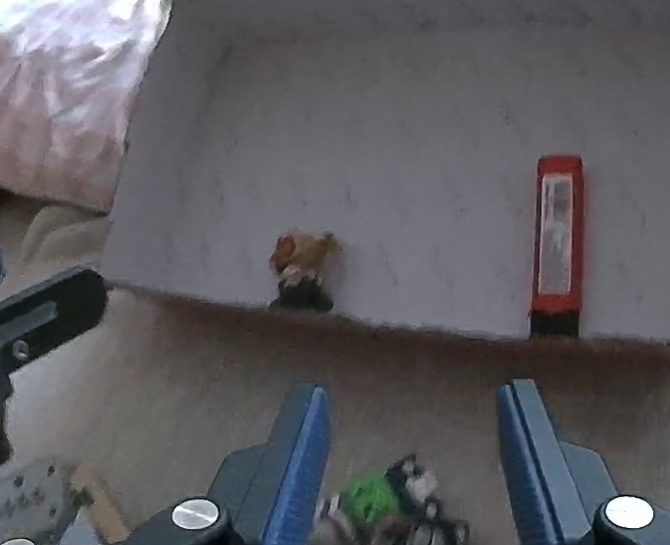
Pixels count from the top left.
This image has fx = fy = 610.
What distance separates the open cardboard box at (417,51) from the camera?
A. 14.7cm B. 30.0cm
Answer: B
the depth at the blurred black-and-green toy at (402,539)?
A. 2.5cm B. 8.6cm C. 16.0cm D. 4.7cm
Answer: C
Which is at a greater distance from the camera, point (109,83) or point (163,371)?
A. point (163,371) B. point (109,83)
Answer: B
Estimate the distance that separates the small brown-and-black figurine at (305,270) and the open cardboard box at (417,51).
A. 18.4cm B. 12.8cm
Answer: B
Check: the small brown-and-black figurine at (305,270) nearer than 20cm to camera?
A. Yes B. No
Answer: B
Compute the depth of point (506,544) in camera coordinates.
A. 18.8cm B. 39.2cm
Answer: A
